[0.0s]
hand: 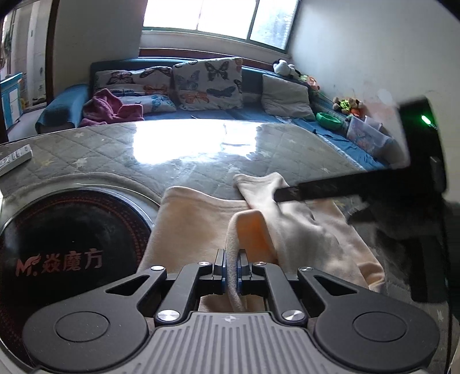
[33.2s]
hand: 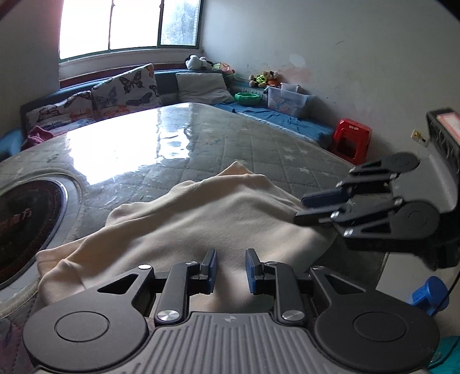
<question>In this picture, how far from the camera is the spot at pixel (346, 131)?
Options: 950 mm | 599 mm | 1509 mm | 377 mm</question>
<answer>1509 mm</answer>
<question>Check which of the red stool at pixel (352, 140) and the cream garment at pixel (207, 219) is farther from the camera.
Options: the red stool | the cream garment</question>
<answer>the red stool</answer>
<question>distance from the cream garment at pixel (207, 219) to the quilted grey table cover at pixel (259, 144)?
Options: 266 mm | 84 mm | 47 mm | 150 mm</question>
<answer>266 mm</answer>
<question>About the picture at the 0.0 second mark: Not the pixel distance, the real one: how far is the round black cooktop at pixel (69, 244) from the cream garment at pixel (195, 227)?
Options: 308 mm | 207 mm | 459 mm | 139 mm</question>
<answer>139 mm</answer>
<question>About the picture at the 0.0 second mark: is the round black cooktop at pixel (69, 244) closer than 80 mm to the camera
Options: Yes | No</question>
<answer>No</answer>
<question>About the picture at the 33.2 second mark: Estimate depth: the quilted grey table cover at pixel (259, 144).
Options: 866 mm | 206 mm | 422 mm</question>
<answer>422 mm</answer>
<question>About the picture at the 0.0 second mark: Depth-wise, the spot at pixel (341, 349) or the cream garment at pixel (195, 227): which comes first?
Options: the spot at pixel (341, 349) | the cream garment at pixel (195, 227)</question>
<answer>the spot at pixel (341, 349)</answer>
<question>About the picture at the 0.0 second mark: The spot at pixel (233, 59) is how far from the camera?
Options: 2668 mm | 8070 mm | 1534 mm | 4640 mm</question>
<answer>1534 mm</answer>
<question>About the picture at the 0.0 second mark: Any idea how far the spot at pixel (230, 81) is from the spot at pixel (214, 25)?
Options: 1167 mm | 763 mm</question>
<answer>1167 mm</answer>
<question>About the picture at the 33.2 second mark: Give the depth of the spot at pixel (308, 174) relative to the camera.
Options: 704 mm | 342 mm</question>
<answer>342 mm</answer>
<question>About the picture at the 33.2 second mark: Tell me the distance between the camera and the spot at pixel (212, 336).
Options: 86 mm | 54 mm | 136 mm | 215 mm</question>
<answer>54 mm</answer>
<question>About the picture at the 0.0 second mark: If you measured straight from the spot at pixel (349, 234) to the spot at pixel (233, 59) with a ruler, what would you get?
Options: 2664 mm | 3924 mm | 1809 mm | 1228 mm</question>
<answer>1809 mm</answer>
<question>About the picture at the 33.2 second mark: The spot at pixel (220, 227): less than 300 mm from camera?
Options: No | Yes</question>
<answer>Yes</answer>
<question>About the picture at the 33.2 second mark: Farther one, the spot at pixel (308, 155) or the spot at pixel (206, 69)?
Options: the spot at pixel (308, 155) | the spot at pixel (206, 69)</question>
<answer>the spot at pixel (206, 69)</answer>
